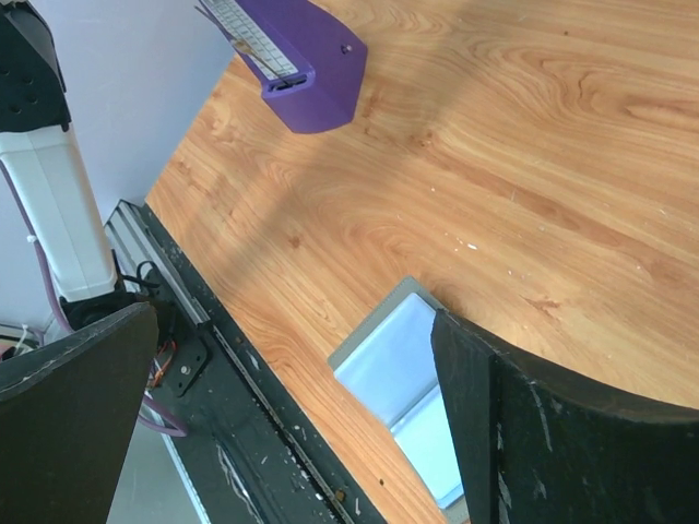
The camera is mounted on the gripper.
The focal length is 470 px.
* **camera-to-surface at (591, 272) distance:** 33.9cm
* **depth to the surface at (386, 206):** 45.6cm
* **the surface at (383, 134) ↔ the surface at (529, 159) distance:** 15.4cm
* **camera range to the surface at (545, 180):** 37.7cm
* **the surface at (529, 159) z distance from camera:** 38.9cm
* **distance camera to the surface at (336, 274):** 46.5cm
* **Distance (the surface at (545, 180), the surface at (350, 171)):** 19.6cm
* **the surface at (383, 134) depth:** 48.6cm
